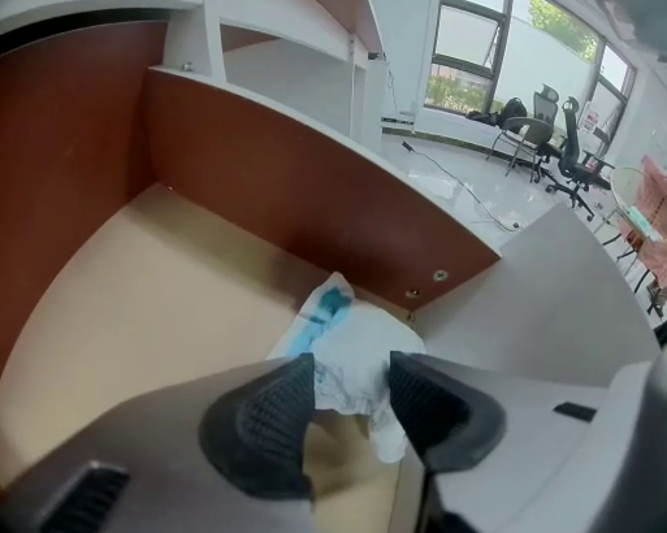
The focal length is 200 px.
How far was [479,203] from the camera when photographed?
109.8 cm

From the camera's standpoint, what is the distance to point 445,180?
130.2 cm

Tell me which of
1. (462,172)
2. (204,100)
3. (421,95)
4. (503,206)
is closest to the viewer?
(204,100)

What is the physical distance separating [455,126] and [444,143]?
0.983 feet

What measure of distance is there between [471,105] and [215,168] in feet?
11.30

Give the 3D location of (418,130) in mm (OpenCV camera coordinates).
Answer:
(1092, -1803, 2137)

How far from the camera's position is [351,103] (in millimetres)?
448

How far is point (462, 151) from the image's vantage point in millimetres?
1957

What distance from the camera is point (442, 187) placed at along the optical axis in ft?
3.97

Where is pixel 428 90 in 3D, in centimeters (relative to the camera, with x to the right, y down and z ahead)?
(121.6, -234.6, 188.6)

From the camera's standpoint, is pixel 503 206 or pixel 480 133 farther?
pixel 480 133

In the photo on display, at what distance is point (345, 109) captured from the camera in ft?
1.52

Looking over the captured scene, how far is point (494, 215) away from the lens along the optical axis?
39.66 inches

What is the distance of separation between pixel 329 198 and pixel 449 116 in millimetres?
3027

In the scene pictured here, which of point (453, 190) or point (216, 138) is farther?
point (453, 190)

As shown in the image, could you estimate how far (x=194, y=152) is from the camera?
10.3 cm

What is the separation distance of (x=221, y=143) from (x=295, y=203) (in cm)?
5.7

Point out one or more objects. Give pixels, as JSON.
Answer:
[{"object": "open drawer", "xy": [129, 306]}]
